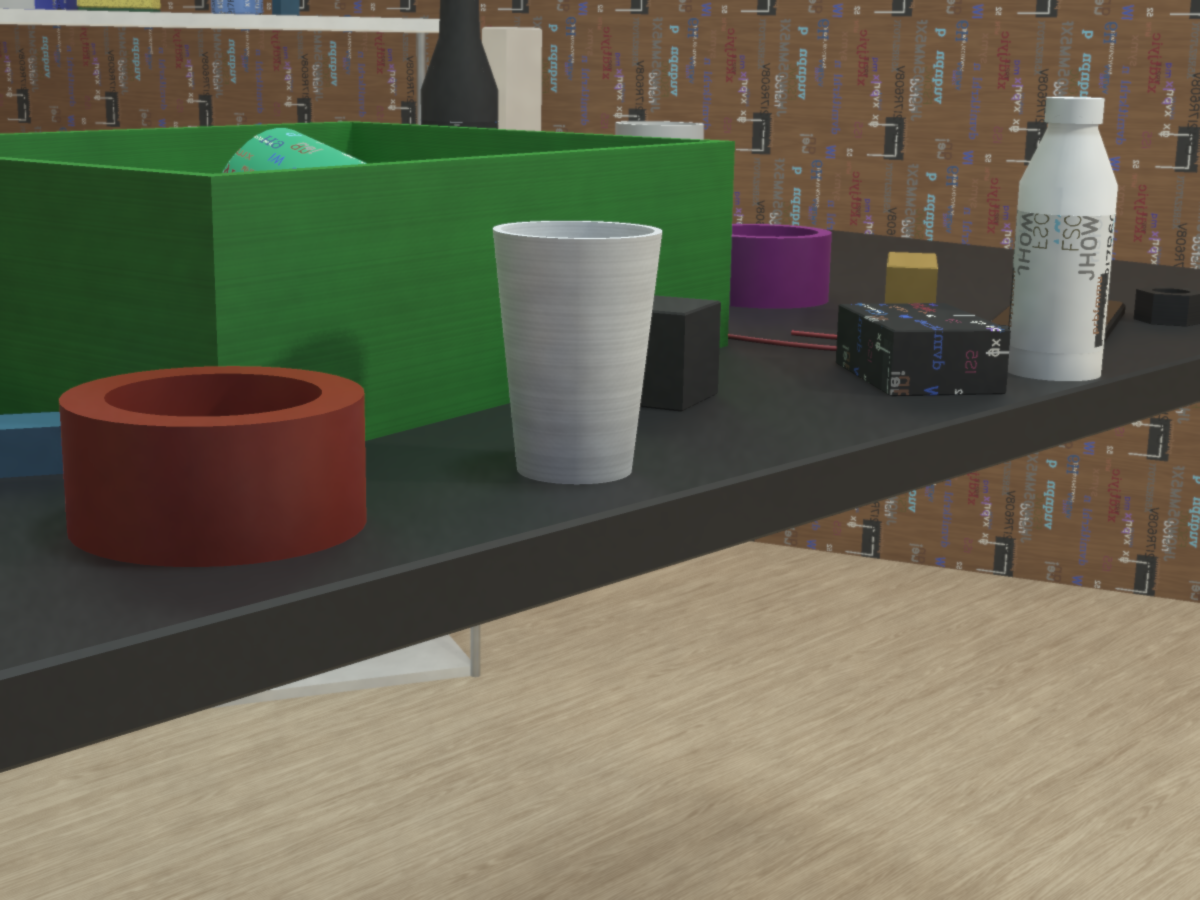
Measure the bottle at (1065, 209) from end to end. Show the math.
True span: about 15.0 cm
Opposite edges: (1052, 380), (1075, 97)
Apparent span = sqrt((1075 - 1052)^2 + (380 - 97)^2) = 284 px
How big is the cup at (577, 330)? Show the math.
True span: about 11.4 cm
Opposite edges: (577, 221), (577, 483)
Apparent span = 483 - 221 = 262 px
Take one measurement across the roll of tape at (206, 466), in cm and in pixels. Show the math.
True span: about 10.2 cm
Opposite edges: (63, 473), (364, 459)
Apparent span = sqrt((364 - 63)^2 + (473 - 459)^2) = 301 px
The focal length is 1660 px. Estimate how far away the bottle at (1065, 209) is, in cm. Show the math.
Depth = focal length * true span / apparent span = 1660 * 15.0 / 284 = 87.7 cm
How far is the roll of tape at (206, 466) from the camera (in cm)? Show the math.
Depth = focal length * true span / apparent span = 1660 * 10.2 / 301 = 56.3 cm
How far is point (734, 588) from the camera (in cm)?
311.2
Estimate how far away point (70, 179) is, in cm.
68.5
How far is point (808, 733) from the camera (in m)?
2.45
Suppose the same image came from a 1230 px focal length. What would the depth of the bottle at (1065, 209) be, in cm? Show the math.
Depth = focal length * true span / apparent span = 1230 * 15.0 / 284 = 65.0 cm
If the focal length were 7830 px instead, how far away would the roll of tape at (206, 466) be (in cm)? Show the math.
Depth = focal length * true span / apparent span = 7830 * 10.2 / 301 = 265.3 cm
